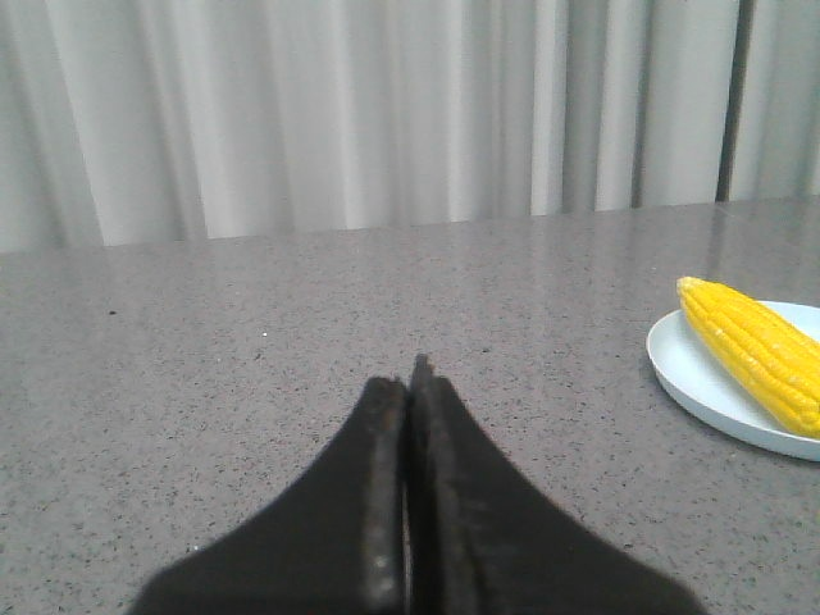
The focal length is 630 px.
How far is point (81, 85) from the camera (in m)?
0.703
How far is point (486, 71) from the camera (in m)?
0.749
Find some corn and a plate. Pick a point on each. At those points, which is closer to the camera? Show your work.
Corn: pixel (764, 351), depth ≈ 39.1 cm
Plate: pixel (693, 377), depth ≈ 43.4 cm
Compare the depths: 39.1 < 43.4
Closer: corn
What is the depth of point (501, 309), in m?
0.558
